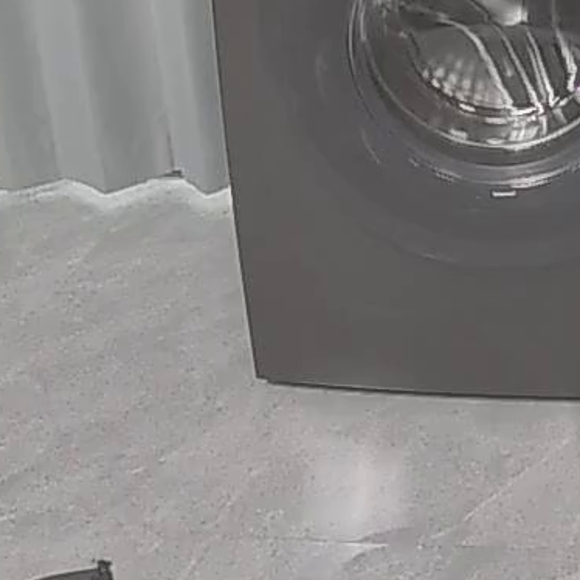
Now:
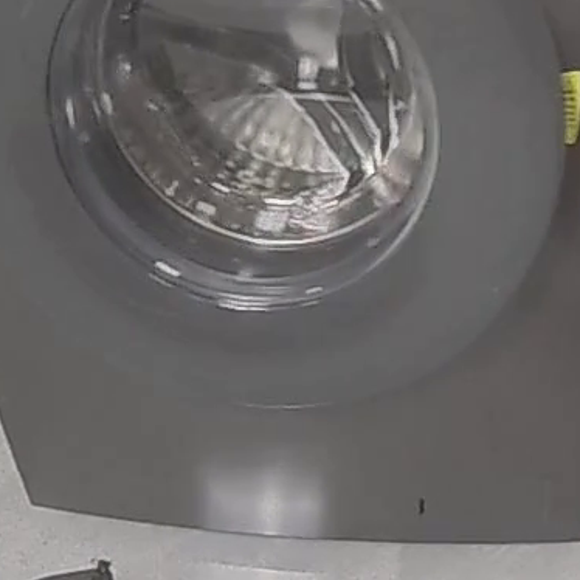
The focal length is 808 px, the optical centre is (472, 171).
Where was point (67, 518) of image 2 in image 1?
[287, 391]
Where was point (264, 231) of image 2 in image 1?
[485, 142]
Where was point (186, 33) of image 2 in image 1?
out of view
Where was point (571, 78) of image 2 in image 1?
out of view
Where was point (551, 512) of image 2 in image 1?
out of view
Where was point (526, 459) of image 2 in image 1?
out of view
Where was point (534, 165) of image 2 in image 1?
out of view
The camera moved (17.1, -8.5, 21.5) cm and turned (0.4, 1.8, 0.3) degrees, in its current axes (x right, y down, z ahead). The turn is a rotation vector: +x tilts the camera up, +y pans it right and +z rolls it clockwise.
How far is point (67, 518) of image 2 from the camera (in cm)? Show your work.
In image 1: (287, 391)
Lens distortion: too large to triangulate
Depth ≈ 78.0 cm
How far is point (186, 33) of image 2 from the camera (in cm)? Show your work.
In image 1: out of view, so can't triangulate
Depth ≈ 60.3 cm
